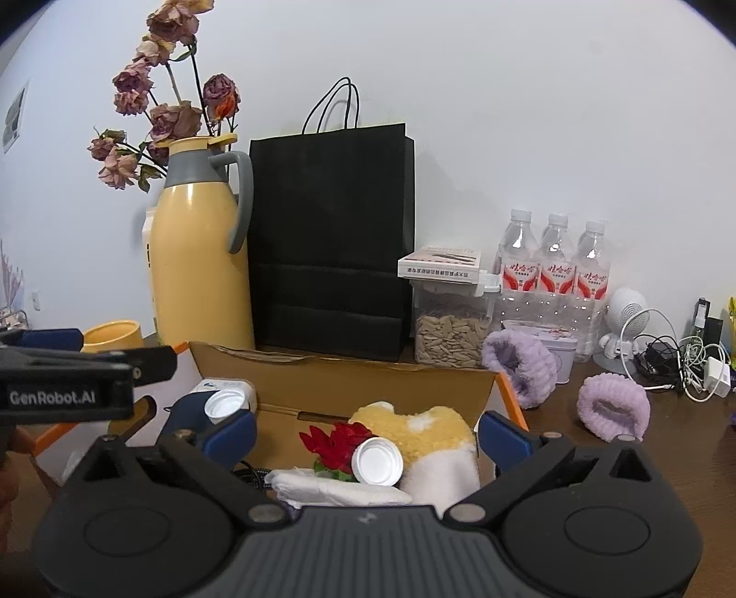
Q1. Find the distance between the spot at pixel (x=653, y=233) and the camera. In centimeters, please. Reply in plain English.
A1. The z-distance from the camera to the spot at pixel (x=653, y=233) is 41.7 centimeters.

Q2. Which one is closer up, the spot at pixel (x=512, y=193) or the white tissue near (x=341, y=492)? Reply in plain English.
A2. When the spot at pixel (x=512, y=193) and the white tissue near (x=341, y=492) are compared by distance to the camera, the closer is the white tissue near (x=341, y=492).

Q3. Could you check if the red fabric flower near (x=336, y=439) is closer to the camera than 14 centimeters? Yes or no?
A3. no

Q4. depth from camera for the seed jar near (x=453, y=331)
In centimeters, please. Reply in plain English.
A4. The camera is separated from the seed jar near (x=453, y=331) by 43.6 centimeters.

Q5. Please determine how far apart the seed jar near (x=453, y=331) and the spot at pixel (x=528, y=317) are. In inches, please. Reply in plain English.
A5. Measured in 3D, the distance from the seed jar near (x=453, y=331) to the spot at pixel (x=528, y=317) is 5.6 inches.

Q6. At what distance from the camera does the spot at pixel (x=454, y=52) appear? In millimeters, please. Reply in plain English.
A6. The camera sees the spot at pixel (x=454, y=52) at a depth of 410 millimeters.

